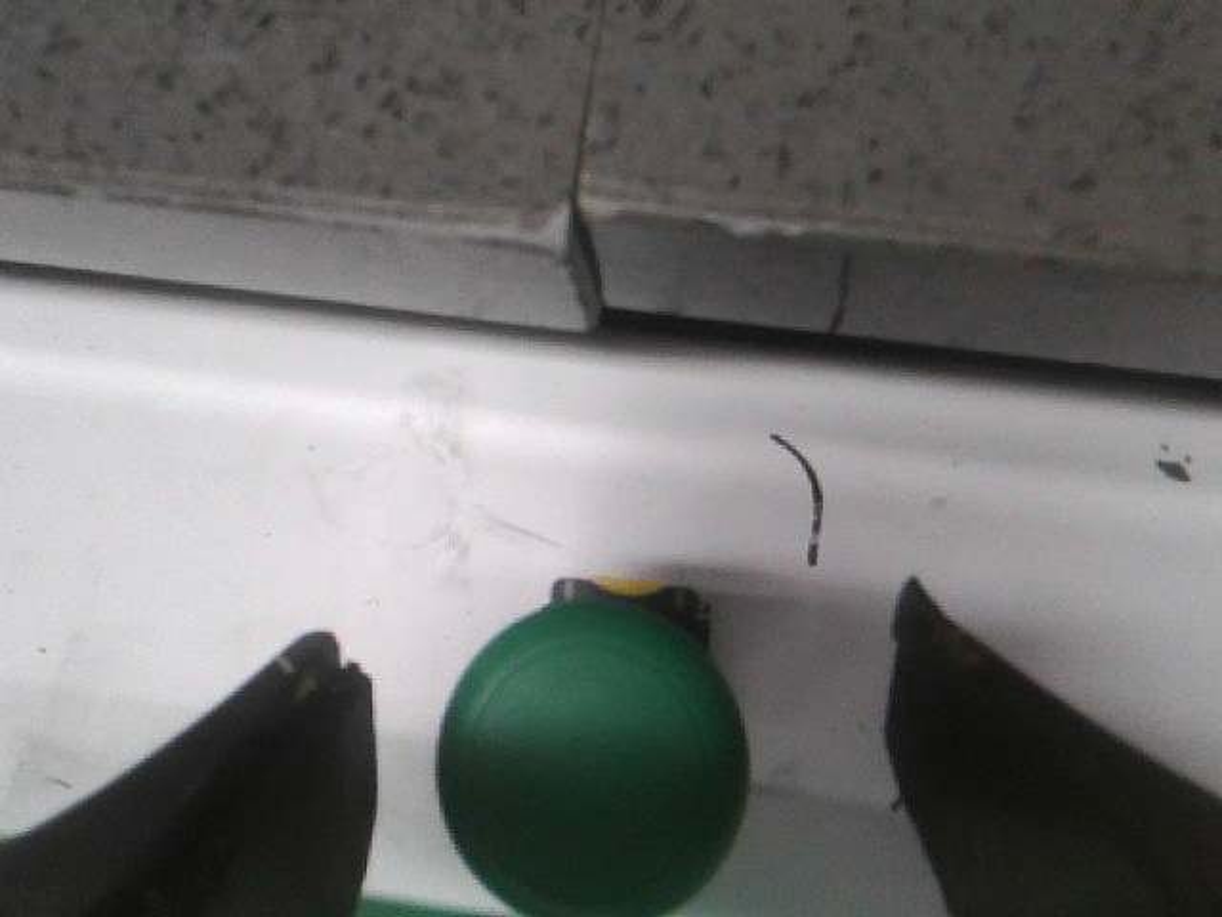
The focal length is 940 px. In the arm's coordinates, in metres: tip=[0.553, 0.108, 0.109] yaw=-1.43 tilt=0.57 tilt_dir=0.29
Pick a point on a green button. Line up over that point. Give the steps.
Green button: at (592, 753)
Going straight down, the gripper lands at: (629, 694)
Gap right in the image ~ -0.004 m
Gap up in the image ~ -0.007 m
Image right, in the arm's axes = (cos(yaw), sin(yaw)) = (cos(-1.43), sin(-1.43)) = (0.140, -0.990)
Image up, in the arm's axes = (-sin(yaw), cos(yaw)) = (0.990, 0.140)
Move = gap right * image right + gap up * image up = -0.004 * (0.140, -0.990) + (-0.007) * (0.990, 0.140) = (-0.007, 0.003) m
Goal = tip + move = (0.553, 0.108) + (-0.007, 0.003) = (0.546, 0.111) m
Distance to move = sqrt((-0.007)**2 + 0.003**2) = 0.008 m
Lined up before moving (within 0.02 m)? 0.008 < 0.02, so yes
